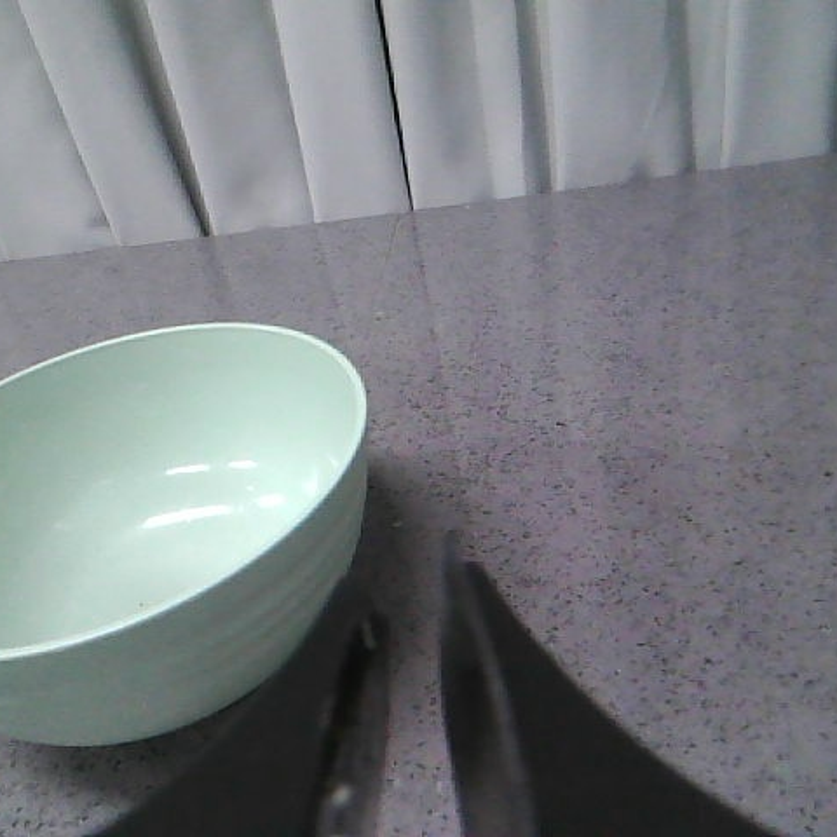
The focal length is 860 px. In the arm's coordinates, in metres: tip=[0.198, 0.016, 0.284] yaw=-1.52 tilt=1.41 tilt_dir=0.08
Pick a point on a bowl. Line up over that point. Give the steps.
Bowl: at (103, 525)
Going straight down, the gripper lands: below the image
Offset right in the image ~ -0.173 m
Offset up in the image ~ 0.236 m
Image right, in the arm's axes = (cos(yaw), sin(yaw)) = (cos(-1.52), sin(-1.52)) = (0.051, -0.999)
Image up, in the arm's axes = (-sin(yaw), cos(yaw)) = (0.999, 0.051)
Move = offset right * image right + offset up * image up = -0.173 * (0.051, -0.999) + 0.236 * (0.999, 0.051) = (0.227, 0.185) m
Goal = tip + move = (0.198, 0.016) + (0.227, 0.185) = (0.425, 0.201) m
Length of the move = sqrt(0.227**2 + 0.185**2) = 0.293 m
Lined up before moving (within 0.02 m)? 0.293 >= 0.02, so no
